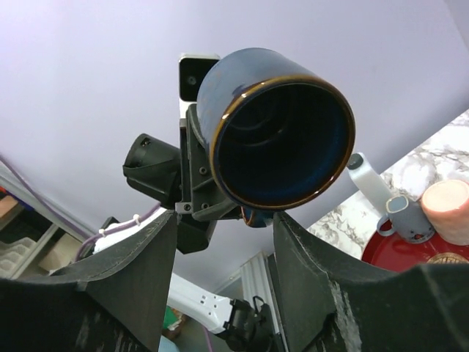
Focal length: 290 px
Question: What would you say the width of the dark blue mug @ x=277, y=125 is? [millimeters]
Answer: The dark blue mug @ x=277, y=125: about 58 millimeters.

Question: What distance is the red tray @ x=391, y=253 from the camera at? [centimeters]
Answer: 59.1 centimeters, roughly.

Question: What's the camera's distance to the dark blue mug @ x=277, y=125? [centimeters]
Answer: About 16.6 centimeters from the camera.

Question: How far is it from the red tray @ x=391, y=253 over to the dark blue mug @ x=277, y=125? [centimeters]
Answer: Roughly 55.1 centimeters in a straight line.

